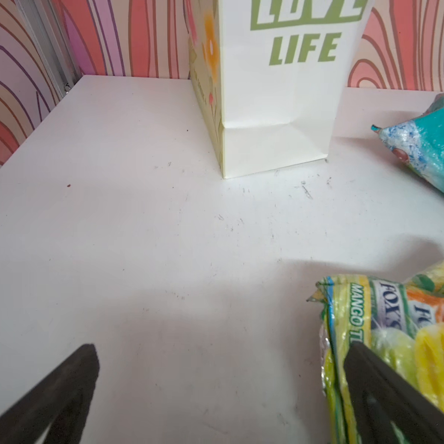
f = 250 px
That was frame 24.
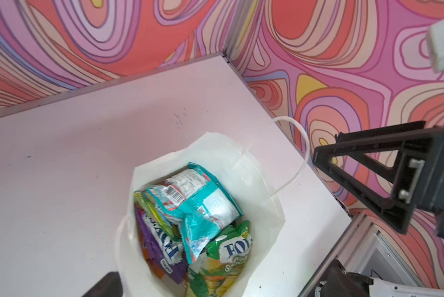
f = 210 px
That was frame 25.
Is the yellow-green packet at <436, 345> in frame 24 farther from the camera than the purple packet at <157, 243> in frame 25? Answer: No
